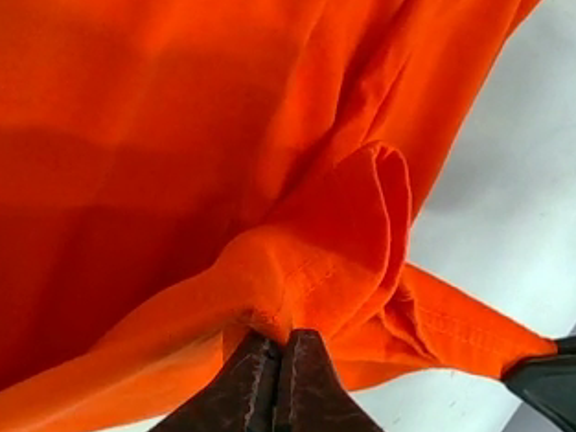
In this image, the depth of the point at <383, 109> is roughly 27.4 centimeters.
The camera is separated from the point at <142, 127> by 21.2 centimeters.
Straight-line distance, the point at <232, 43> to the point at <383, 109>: 7.8 centimeters.
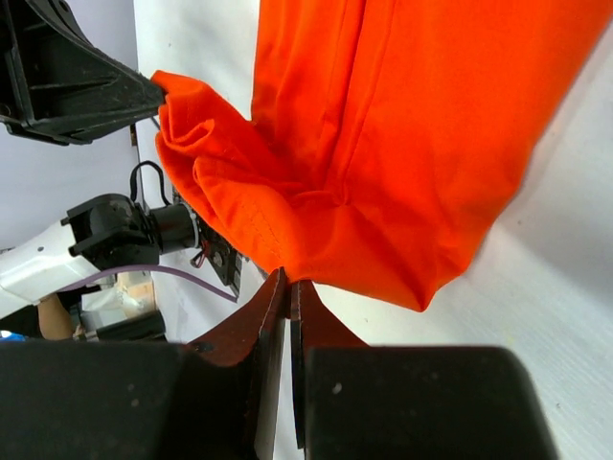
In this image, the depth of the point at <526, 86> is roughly 14.0 centimeters.
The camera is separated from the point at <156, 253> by 46.3 centimeters.
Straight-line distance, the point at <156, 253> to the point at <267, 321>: 41.1 centimeters.
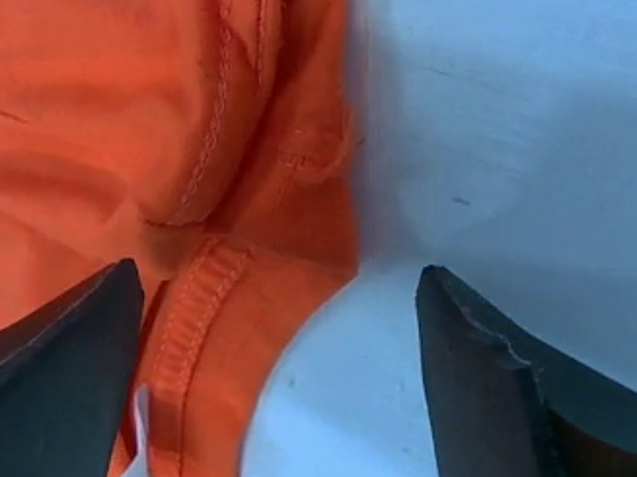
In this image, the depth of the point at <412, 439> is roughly 17.5 centimeters.
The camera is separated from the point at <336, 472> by 19.2 centimeters.
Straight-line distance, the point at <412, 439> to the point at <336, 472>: 2.7 centimeters.
